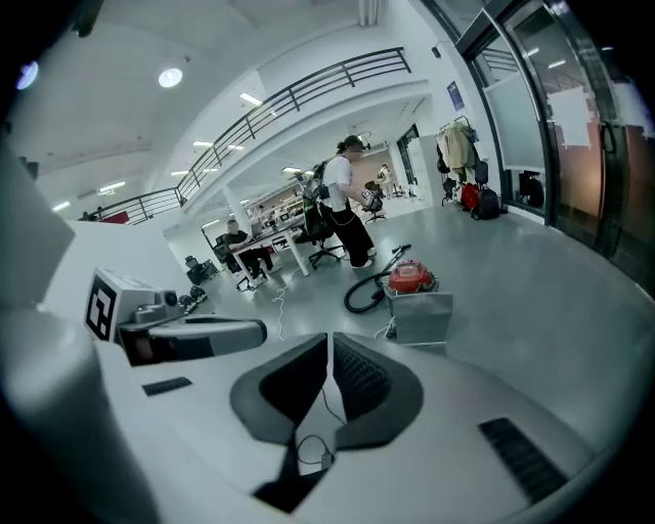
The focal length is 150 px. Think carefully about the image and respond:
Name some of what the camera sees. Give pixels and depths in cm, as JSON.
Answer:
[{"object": "vacuum cleaner", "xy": [411, 276], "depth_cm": 75.9}, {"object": "bag", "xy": [423, 316], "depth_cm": 67.1}, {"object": "person", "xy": [347, 216], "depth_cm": 164.4}]

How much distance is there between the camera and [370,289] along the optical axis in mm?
1494

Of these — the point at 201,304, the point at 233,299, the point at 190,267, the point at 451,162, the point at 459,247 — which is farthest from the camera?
the point at 190,267

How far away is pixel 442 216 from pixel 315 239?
2.284 metres

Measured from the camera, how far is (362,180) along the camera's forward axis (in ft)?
21.743

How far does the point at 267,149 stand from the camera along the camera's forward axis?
3.047 meters

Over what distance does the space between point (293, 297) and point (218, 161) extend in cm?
457.7

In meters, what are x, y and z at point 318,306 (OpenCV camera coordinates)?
(-0.092, 0.503, 1.557)

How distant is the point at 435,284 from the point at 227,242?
2917mm

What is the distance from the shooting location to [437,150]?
243.6 centimetres

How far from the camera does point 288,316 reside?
1.574m

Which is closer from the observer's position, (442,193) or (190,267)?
(442,193)

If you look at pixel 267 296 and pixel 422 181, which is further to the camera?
pixel 422 181

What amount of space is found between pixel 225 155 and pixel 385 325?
5.249 metres

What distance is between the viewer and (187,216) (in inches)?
179.51

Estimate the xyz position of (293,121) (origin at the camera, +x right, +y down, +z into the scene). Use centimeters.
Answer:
(-72.5, -287.7, 259.3)

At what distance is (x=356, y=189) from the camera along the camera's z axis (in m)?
1.427

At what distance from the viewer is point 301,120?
258.3cm
